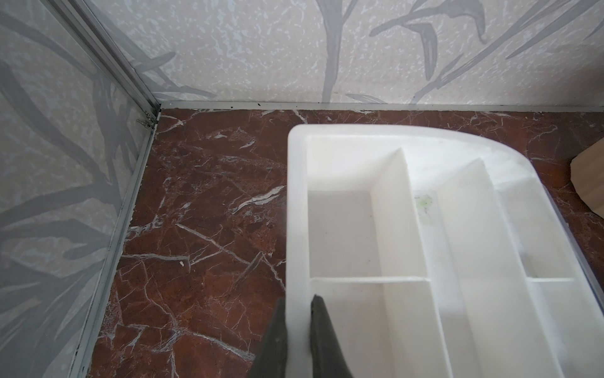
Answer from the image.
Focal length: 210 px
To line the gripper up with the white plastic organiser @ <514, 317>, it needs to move 140 millimetres to the right.
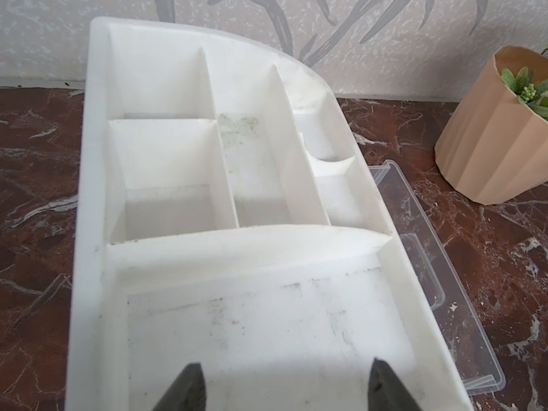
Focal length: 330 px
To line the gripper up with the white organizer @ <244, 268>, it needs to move 23 millimetres to the left.
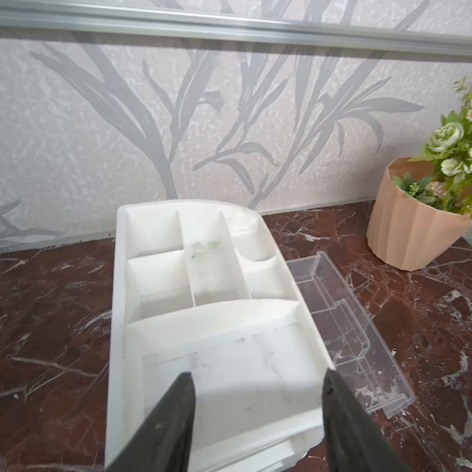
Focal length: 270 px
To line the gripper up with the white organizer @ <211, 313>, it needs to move 41 millimetres to the left.
